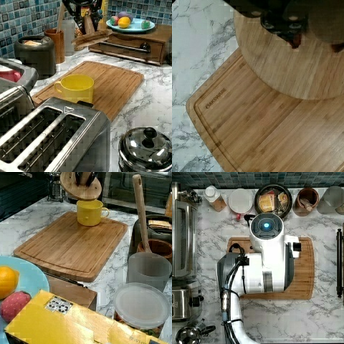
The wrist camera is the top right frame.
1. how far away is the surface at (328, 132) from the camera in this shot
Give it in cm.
35.4 cm.
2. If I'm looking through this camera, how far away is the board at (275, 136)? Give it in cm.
37.6 cm.
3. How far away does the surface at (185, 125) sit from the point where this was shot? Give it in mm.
446 mm.
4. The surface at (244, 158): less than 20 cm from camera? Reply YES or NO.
NO.
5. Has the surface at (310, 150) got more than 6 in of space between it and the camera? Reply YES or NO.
YES.
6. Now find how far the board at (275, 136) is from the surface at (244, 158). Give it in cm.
6.6 cm.
